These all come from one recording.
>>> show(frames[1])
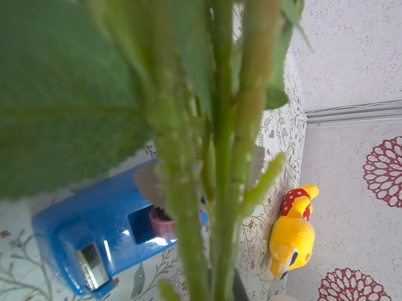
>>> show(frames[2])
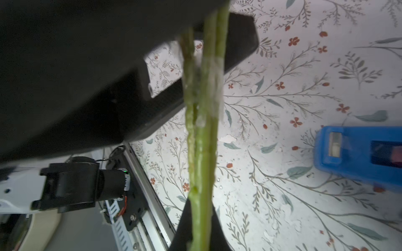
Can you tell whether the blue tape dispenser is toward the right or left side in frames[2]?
right
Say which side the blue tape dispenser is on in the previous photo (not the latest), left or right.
left
